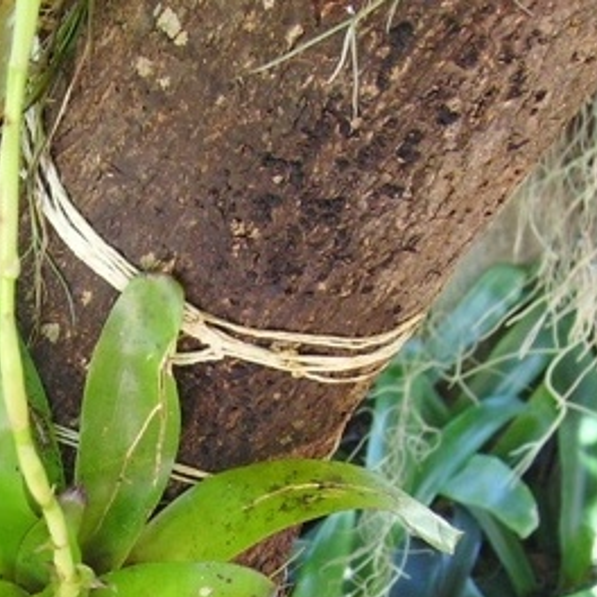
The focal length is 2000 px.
In this image, the depth of the broad green leaf at pixel x=272, y=509 is roughly 98.6 cm.
